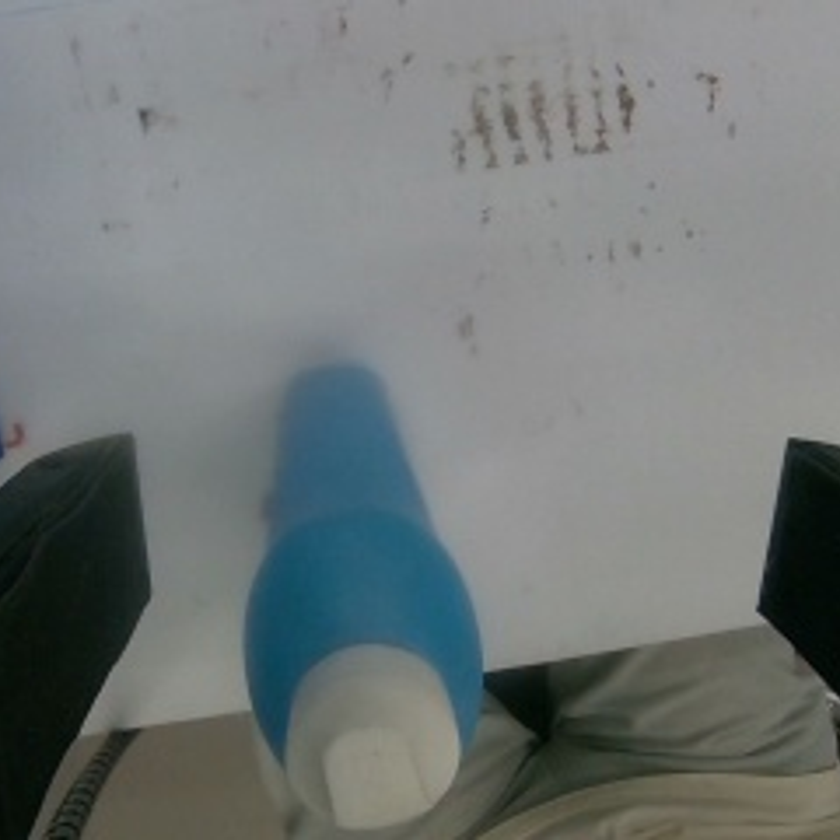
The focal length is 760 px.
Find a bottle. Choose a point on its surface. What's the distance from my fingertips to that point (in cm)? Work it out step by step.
Where the fingertips would meet: pixel (443, 471), depth: about 11.4 cm
Bottle: pixel (358, 621), depth: about 15.0 cm
Forward = object depth - fingertip depth = 15.0 - 11.4 = 3.6 cm
Right of the fingertips: about -1.3 cm
Down from the fingertips: about 3.2 cm
Total distance = sqrt(forward^2 + right^2 + down^2) = sqrt(3.6^2 + (-1.3)^2 + 3.2^2) = 5.0 cm
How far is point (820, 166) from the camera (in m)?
0.303
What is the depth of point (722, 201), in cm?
30.4
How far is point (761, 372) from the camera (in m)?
0.326
